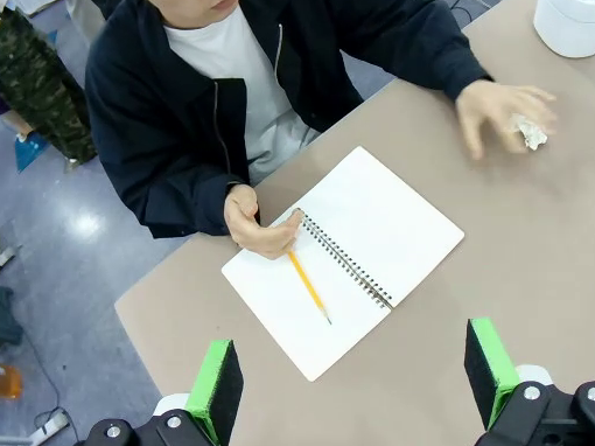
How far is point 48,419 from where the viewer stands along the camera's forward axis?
148.6cm

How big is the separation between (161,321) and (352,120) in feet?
1.406

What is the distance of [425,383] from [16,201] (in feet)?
7.630

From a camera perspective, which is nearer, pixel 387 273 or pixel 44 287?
pixel 387 273

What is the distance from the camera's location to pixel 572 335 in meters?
0.459

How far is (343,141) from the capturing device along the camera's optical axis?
643 mm

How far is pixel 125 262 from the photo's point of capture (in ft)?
5.544

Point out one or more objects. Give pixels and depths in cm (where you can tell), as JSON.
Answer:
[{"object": "notebook", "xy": [343, 257], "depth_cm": 57.3}, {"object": "paper", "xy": [533, 134]}]

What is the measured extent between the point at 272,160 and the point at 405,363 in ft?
1.568

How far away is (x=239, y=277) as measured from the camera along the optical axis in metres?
0.598

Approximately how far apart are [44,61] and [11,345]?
1326 millimetres

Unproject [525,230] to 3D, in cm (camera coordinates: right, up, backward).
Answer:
(31.4, -1.2, -52.6)

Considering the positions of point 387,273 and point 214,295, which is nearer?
point 387,273

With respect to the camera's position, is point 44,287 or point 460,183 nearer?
point 460,183

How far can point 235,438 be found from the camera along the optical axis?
0.514 m

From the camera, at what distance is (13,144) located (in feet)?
7.250

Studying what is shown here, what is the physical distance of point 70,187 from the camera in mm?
1927

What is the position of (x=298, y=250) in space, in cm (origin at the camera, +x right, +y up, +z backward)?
(0.1, -3.8, -59.2)
